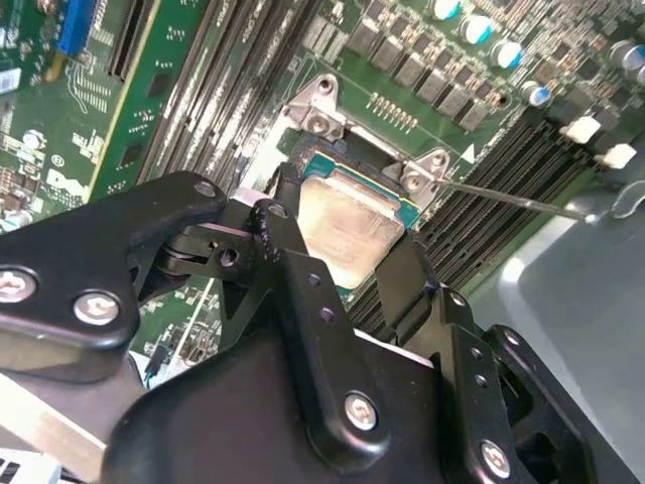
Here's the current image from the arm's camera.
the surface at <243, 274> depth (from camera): 0.108 m
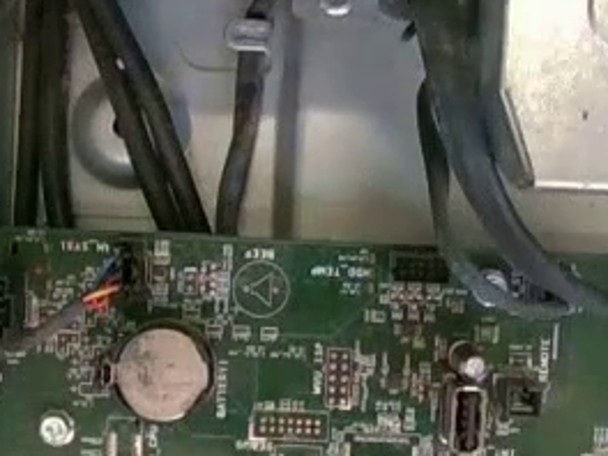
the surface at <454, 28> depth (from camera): 0.132 m
